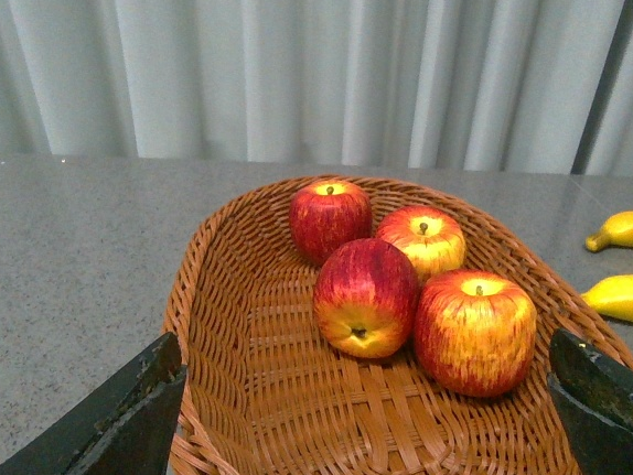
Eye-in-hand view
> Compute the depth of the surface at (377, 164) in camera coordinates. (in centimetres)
Roughly 68 centimetres
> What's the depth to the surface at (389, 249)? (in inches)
Roughly 11 inches
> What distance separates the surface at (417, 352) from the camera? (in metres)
Roughly 0.26 metres
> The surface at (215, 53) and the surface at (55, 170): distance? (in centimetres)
Roughly 28 centimetres
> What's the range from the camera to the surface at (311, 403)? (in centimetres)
Roughly 25 centimetres
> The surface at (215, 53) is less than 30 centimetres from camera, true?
No
